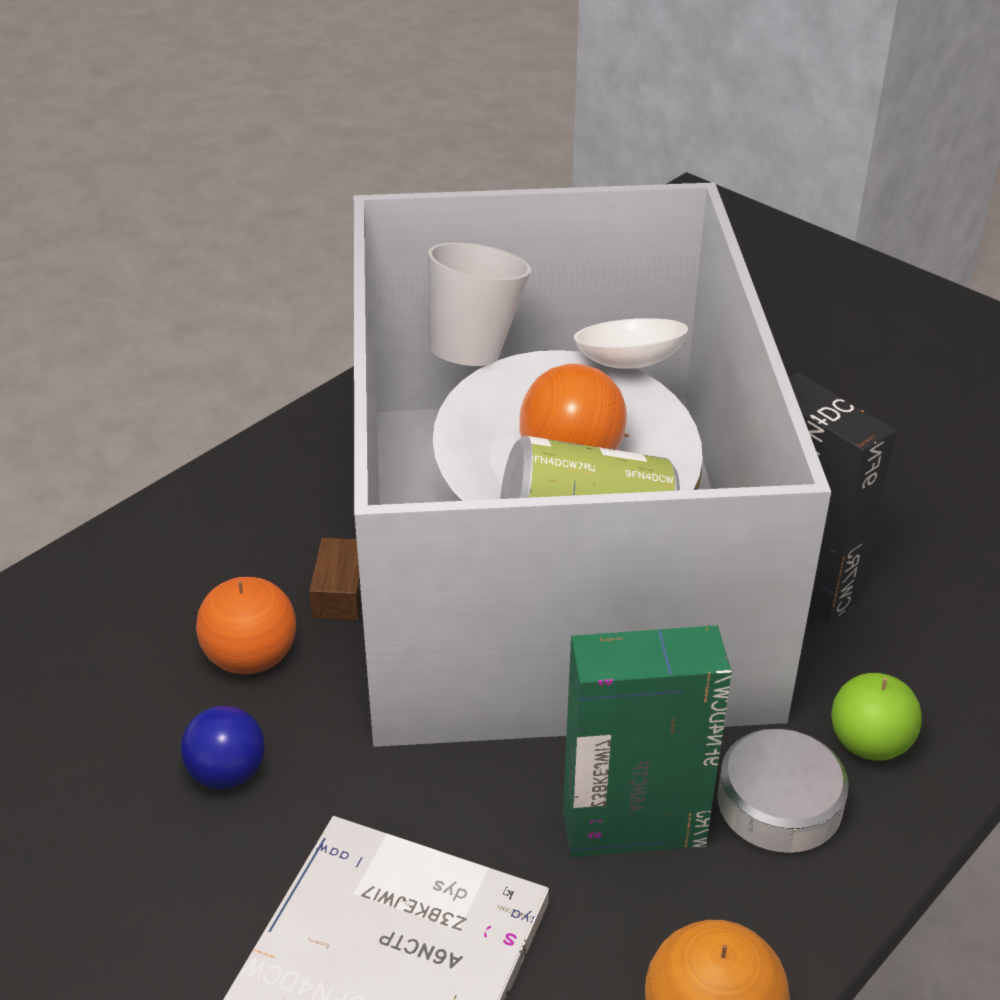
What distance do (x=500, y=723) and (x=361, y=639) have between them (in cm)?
14.7

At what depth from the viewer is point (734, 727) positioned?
1.090 m

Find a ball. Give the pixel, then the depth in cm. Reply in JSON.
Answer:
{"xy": [222, 747], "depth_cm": 101.1}

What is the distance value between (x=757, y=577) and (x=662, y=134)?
5.575ft

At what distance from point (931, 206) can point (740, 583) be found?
5.726 ft

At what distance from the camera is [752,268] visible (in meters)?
1.564

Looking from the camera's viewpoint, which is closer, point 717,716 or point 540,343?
point 717,716

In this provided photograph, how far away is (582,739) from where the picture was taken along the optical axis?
3.035ft

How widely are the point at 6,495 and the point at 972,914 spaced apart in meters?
1.569

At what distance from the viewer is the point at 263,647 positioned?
1092 millimetres

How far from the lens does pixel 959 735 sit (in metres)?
1.085

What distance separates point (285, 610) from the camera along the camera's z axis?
3.629 feet

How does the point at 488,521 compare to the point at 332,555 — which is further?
the point at 332,555

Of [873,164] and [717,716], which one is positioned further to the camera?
[873,164]

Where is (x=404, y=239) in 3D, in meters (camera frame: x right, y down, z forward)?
(-0.080, -0.218, 1.257)

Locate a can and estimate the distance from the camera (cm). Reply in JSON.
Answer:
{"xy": [782, 790], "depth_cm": 100.2}

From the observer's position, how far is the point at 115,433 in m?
2.534

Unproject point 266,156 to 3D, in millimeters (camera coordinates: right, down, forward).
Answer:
(-509, -748, 3279)

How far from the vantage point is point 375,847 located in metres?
0.988
